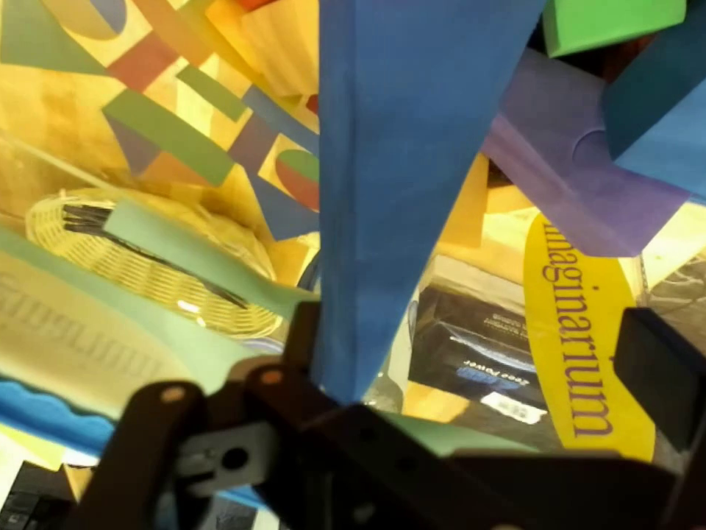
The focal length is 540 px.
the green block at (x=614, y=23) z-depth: 16cm
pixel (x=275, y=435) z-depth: 11cm
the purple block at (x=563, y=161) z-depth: 22cm
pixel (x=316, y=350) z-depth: 13cm
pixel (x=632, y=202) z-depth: 22cm
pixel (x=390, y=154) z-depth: 15cm
